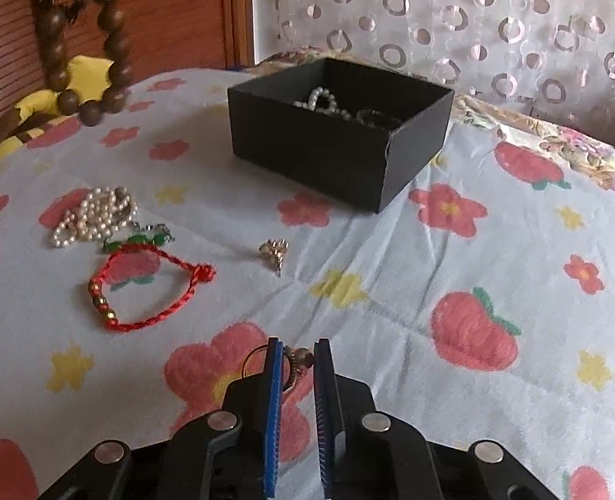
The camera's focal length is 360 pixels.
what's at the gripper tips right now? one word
Jewelry
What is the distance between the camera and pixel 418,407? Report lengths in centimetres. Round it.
14
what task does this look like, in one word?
Tidying
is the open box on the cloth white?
No, the box is black.
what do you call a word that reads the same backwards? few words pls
A palindrome
